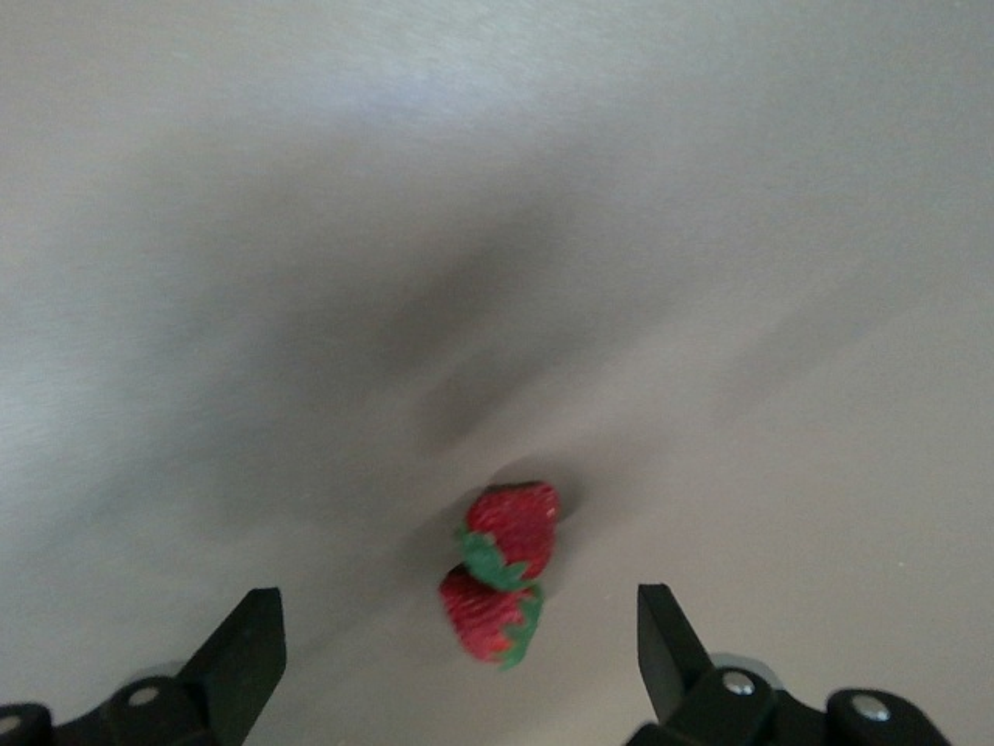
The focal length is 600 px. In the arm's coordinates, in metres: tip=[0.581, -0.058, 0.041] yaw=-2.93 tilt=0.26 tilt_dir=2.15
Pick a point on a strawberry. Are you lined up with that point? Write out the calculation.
Strawberry: pixel (494, 622)
Going straight down, the gripper lands at: (454, 495)
Offset right in the image ~ 0.011 m
Offset up in the image ~ -0.038 m
Image right, in the arm's axes = (cos(yaw), sin(yaw)) = (cos(-2.93), sin(-2.93)) = (-0.978, -0.210)
Image up, in the arm's axes = (-sin(yaw), cos(yaw)) = (0.210, -0.978)
Move = offset right * image right + offset up * image up = 0.011 * (-0.978, -0.210) + (-0.038) * (0.210, -0.978) = (-0.019, 0.035) m
Target = tip + move = (0.581, -0.058) + (-0.019, 0.035) = (0.562, -0.023) m
Length of the move = sqrt((-0.019)**2 + 0.035**2) = 0.040 m
Lined up (within 0.02 m)? 0.040 >= 0.02, so no
